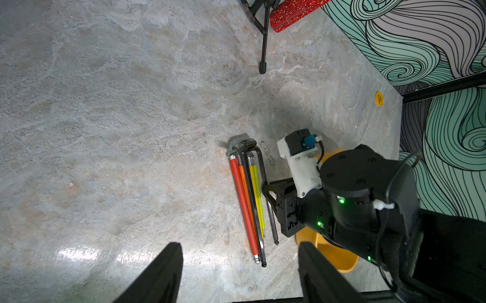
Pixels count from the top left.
end effector approach offset of the red glitter microphone: 31.1 centimeters.
TCP lateral offset to the red glitter microphone: Right: 9.3 centimeters.
